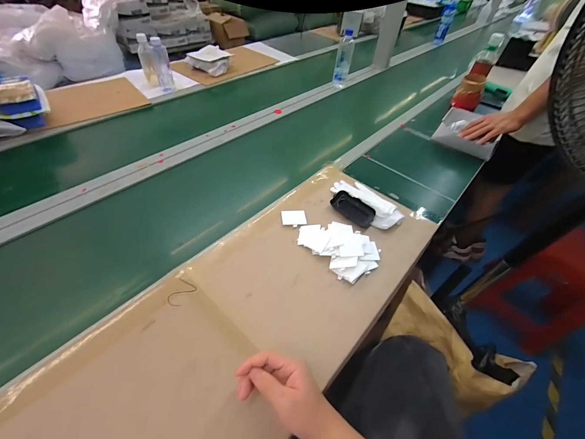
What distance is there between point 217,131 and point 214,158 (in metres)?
0.13

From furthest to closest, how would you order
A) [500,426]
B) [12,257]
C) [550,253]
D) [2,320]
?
[550,253] > [500,426] > [2,320] > [12,257]

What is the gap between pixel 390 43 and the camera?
1326mm

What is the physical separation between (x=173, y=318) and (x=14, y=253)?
439 mm

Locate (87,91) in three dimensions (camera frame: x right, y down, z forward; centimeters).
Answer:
(-81.2, -50.5, 102.9)

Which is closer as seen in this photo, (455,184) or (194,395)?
(194,395)

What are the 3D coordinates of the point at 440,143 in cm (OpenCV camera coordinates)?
(51.8, -26.6, 90.7)

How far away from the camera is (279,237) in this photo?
589mm

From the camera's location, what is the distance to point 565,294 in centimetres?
118.2

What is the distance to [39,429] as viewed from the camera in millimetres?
346

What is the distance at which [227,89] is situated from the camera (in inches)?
44.67

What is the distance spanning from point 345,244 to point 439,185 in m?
0.55

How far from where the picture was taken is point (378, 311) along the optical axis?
48.4 cm

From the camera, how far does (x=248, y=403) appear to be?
0.38 m

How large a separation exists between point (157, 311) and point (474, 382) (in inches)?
24.43

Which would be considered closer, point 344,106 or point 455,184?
point 455,184

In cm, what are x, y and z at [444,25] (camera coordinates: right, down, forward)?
(104.1, -132.3, 177.5)

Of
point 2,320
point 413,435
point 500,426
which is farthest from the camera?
point 500,426

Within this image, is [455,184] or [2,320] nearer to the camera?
[2,320]

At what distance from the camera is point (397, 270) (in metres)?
0.54

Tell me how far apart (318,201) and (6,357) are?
900 mm

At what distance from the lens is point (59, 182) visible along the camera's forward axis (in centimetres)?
93.8

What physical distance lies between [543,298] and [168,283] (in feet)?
5.49
